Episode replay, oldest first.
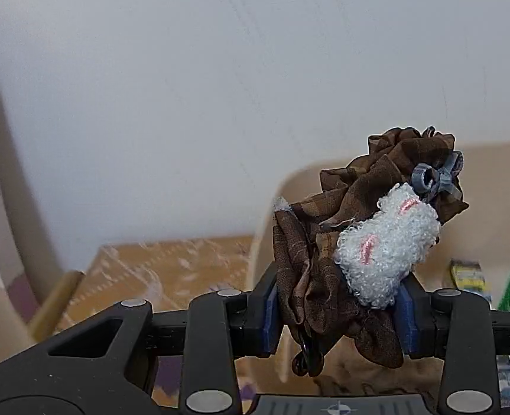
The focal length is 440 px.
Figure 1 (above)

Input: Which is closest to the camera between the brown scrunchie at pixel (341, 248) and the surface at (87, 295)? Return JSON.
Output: {"estimate": "brown scrunchie at pixel (341, 248)"}
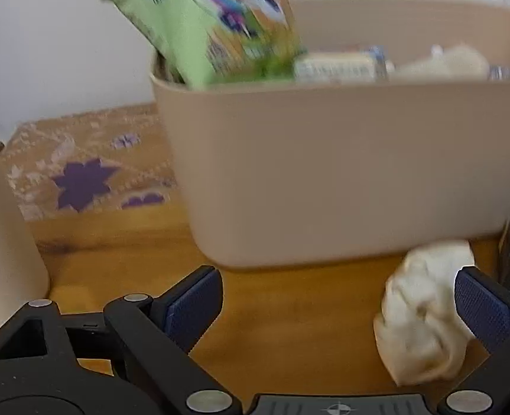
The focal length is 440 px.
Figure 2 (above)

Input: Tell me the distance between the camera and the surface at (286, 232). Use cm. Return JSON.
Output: {"estimate_cm": 24.4}
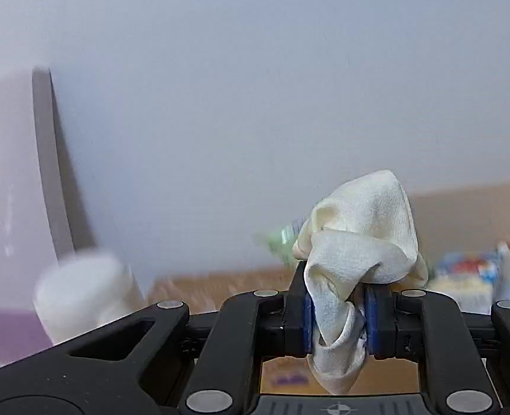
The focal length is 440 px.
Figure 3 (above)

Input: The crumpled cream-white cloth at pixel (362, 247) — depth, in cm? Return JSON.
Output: {"estimate_cm": 11.2}
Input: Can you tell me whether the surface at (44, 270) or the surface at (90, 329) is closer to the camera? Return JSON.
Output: {"estimate": "surface at (90, 329)"}
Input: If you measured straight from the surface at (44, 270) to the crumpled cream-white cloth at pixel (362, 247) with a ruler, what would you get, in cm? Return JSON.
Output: {"estimate_cm": 52.7}
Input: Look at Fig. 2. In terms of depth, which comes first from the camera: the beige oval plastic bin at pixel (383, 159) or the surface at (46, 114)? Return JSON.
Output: {"estimate": "beige oval plastic bin at pixel (383, 159)"}
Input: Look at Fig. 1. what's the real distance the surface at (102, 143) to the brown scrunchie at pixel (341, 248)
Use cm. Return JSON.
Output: {"estimate_cm": 37.5}
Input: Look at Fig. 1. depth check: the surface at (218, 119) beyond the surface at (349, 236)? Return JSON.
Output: {"estimate": true}
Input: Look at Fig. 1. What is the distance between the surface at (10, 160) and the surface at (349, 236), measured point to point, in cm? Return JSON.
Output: {"estimate_cm": 47.0}
